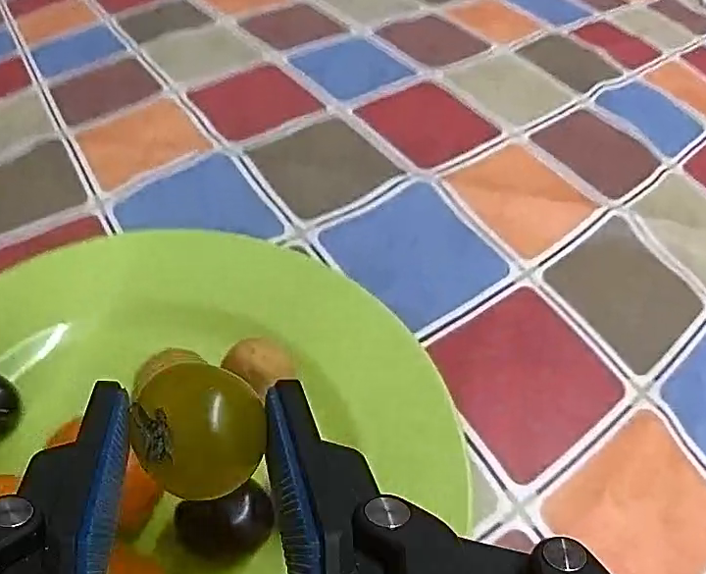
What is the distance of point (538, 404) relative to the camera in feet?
0.740

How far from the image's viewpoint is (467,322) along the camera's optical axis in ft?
0.819

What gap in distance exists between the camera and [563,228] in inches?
11.38

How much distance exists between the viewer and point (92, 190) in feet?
0.955

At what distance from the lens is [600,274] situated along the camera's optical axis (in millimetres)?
271

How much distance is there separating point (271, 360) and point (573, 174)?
0.210 meters

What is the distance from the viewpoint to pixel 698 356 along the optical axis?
0.795 ft

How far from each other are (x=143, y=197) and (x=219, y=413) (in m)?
0.209

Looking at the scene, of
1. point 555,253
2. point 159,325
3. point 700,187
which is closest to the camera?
point 159,325

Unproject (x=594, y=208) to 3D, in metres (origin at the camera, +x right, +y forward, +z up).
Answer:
(0.130, 0.301, 0.038)

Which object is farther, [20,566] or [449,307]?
[449,307]

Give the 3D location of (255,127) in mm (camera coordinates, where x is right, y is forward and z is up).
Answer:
(-54, 332, 90)

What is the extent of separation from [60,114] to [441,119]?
0.238 metres

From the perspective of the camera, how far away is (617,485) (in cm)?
20.4

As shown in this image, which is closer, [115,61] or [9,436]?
[9,436]

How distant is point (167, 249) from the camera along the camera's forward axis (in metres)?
0.240

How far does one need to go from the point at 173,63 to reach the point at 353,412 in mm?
290

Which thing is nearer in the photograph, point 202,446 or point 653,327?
point 202,446

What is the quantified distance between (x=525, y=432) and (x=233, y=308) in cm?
12.1

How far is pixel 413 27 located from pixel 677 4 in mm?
327

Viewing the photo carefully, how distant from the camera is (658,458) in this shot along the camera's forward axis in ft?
0.691

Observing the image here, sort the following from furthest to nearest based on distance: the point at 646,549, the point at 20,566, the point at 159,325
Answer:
the point at 159,325 → the point at 646,549 → the point at 20,566

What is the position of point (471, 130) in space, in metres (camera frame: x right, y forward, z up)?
(0.071, 0.338, 0.087)
